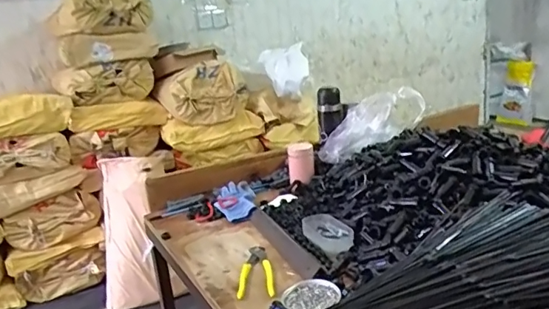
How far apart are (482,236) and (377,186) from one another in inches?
12.82

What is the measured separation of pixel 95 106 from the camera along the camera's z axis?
212.9cm

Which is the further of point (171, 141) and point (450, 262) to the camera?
point (171, 141)

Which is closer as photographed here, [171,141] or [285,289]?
[285,289]

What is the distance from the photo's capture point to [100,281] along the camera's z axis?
221.8cm

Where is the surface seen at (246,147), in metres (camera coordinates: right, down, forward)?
(-0.129, -0.032, 2.255)

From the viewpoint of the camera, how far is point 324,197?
1.120 metres

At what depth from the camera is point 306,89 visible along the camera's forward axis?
232.8 cm

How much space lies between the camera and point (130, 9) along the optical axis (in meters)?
2.128

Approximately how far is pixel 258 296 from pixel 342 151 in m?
0.514

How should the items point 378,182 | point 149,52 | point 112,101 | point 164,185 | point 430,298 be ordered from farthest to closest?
1. point 149,52
2. point 112,101
3. point 164,185
4. point 378,182
5. point 430,298

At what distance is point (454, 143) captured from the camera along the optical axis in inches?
39.30

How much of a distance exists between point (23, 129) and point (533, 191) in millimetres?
1886

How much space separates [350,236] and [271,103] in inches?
55.99

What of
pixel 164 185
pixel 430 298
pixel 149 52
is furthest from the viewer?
pixel 149 52

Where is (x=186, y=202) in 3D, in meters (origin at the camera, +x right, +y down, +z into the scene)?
(-0.213, 0.117, 1.204)

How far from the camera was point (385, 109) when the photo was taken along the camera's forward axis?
1.168 metres

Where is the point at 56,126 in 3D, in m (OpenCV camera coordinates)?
(-0.960, -0.122, 2.197)

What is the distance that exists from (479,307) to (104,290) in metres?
1.933

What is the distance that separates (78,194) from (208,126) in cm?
61.5

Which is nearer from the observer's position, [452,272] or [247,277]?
[452,272]

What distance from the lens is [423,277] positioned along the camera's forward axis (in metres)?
0.620

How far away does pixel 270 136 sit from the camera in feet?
7.563
